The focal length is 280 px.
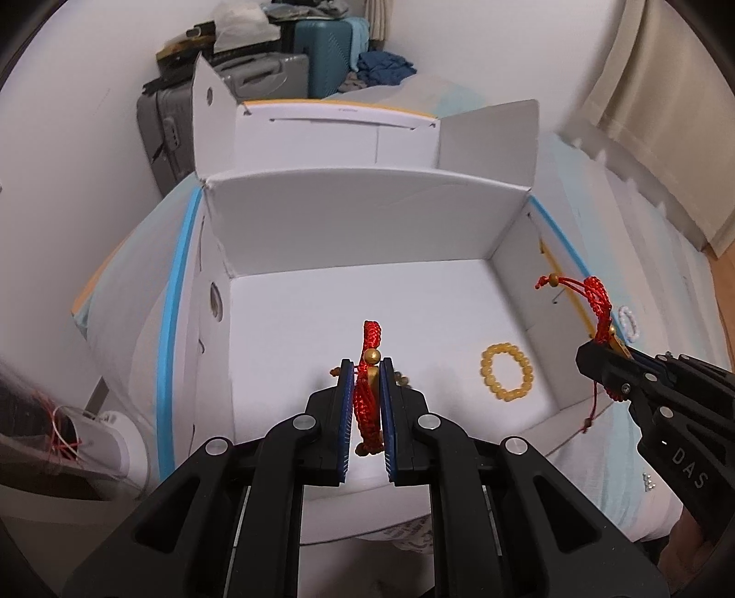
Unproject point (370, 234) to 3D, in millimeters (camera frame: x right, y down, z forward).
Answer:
(5, -68, 279)

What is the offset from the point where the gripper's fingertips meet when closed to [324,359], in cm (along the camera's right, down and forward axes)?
(-3.6, 1.7, 11.8)

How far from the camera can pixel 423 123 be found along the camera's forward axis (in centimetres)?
41.9

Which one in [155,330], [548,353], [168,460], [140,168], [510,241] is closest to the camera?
[168,460]

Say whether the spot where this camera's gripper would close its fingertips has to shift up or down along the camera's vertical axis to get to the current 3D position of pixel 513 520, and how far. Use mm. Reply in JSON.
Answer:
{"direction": "down", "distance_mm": 19}

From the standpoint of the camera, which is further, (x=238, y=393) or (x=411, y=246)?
(x=411, y=246)

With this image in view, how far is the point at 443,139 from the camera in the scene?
431mm

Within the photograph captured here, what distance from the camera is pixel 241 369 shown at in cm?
23.0

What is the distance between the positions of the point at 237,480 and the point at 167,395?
68 millimetres

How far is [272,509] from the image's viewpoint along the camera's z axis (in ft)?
0.154

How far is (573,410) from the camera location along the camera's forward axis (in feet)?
0.710

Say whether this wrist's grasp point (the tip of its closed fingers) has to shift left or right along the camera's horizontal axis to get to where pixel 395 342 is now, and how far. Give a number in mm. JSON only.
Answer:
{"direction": "right", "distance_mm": 29}

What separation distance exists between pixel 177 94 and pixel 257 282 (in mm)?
484

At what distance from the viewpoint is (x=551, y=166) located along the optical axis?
672 millimetres

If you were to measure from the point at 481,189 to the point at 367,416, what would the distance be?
0.822 feet

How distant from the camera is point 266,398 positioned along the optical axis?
220mm

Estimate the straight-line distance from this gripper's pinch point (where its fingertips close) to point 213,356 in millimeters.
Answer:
129

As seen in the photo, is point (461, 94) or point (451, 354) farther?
point (461, 94)

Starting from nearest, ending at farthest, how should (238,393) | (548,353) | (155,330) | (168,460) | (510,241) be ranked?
(168,460)
(238,393)
(155,330)
(548,353)
(510,241)

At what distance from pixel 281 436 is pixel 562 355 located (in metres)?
0.298

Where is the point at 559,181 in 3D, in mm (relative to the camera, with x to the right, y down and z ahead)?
(571, -355, 629)

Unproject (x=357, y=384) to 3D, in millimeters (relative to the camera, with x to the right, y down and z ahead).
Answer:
(-3, 34, 114)

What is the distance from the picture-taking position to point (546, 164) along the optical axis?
67.0cm

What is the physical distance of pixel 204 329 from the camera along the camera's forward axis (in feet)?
0.587

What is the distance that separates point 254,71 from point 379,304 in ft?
2.106

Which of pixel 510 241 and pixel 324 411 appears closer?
pixel 324 411

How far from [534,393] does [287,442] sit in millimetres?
288
